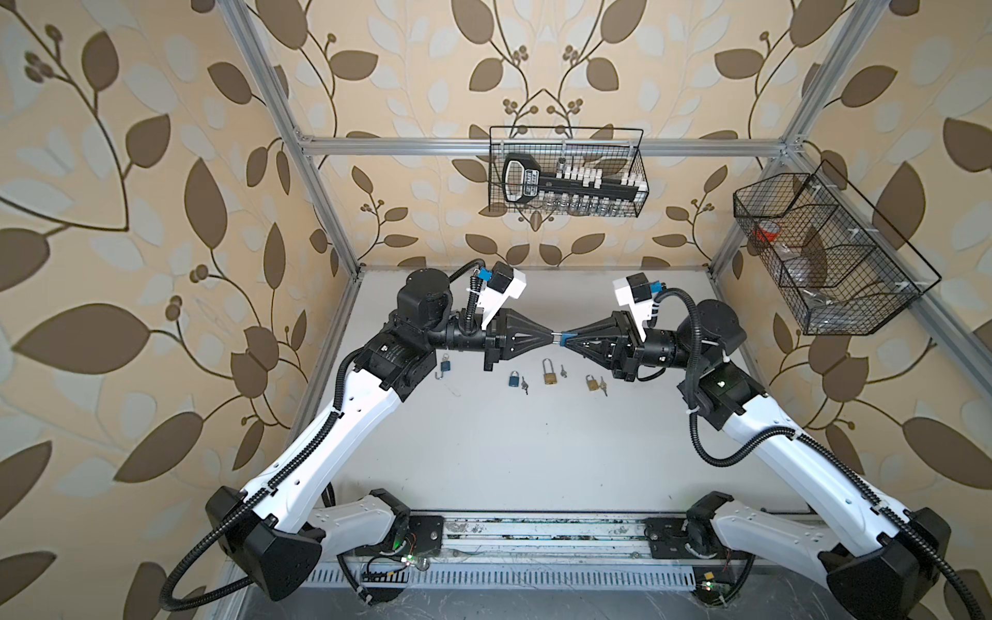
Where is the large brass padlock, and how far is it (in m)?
(550, 377), 0.975 m
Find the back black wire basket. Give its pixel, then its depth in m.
(557, 171), 0.833 m
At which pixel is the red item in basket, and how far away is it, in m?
(768, 230), 0.895 m
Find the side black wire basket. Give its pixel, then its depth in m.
(816, 240), 0.818 m
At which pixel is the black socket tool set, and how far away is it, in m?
(572, 188), 0.847 m
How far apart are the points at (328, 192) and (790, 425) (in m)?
1.145
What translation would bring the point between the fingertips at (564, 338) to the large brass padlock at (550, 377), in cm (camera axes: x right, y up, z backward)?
1.9, -13.4, -40.0
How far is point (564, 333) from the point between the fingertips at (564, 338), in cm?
0.9
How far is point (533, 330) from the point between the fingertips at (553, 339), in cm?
3.9
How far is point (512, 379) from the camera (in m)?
0.979
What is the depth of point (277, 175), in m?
0.899
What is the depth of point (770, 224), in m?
0.881
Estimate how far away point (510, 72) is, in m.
0.827
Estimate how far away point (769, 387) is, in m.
1.017
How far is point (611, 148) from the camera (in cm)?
92.4
